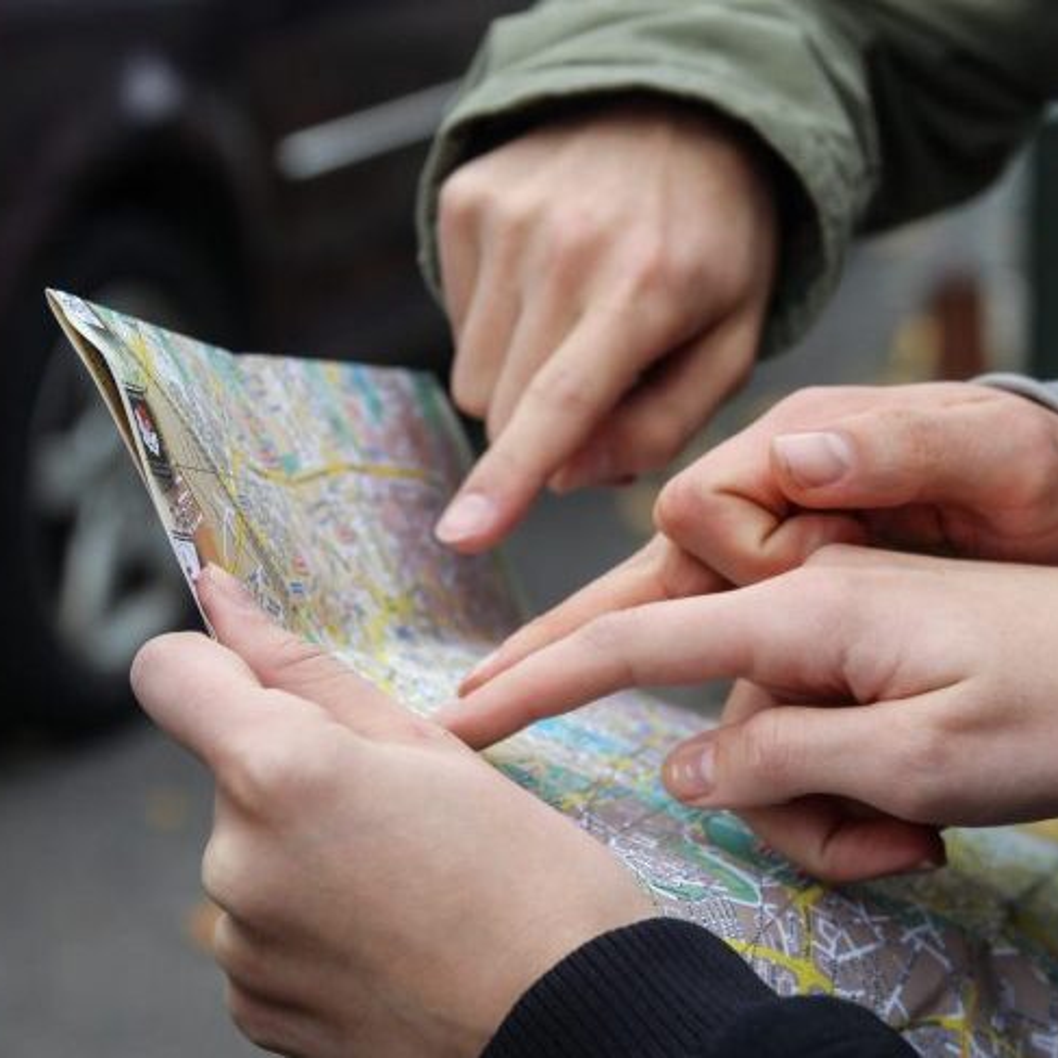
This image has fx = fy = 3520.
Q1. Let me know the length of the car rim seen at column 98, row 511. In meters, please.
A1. 0.448 m

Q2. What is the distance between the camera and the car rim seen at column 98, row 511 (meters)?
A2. 4.168 m

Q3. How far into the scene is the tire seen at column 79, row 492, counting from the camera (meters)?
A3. 4.114 m

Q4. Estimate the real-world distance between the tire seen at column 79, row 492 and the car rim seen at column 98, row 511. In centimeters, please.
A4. 6.1 cm

